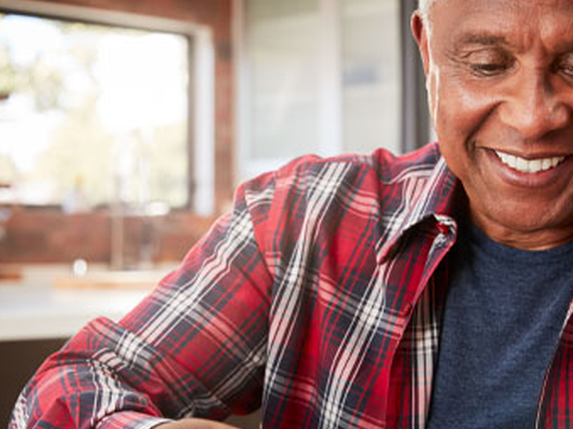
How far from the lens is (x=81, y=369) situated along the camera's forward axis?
51.5 inches

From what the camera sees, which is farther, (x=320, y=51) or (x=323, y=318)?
(x=320, y=51)

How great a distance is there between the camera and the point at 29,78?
21.3 feet

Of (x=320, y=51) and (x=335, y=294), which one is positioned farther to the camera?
(x=320, y=51)

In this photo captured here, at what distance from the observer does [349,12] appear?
256 inches

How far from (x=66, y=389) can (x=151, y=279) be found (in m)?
3.62

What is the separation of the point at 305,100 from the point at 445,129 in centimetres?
545

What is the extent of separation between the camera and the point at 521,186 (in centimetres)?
131

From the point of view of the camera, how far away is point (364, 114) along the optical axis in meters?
6.46

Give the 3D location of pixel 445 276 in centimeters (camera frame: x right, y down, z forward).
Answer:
(18, 7, 142)

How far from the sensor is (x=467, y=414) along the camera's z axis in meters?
1.36

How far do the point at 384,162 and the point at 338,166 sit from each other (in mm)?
78

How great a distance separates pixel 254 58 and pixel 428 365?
19.1 ft

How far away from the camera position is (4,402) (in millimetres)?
3064

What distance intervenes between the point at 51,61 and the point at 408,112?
4013 millimetres

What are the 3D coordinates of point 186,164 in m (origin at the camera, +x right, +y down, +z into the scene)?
(-0.56, -0.28, 7.15)

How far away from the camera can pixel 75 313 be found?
312cm

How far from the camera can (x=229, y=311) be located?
143 centimetres

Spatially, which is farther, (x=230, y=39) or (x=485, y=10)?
(x=230, y=39)

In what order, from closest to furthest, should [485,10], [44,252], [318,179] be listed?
[485,10], [318,179], [44,252]

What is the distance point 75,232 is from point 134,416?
18.0 ft

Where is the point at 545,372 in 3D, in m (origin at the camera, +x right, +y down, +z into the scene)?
(0.28, 0.17, 1.33)

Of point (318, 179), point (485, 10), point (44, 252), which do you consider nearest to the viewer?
point (485, 10)
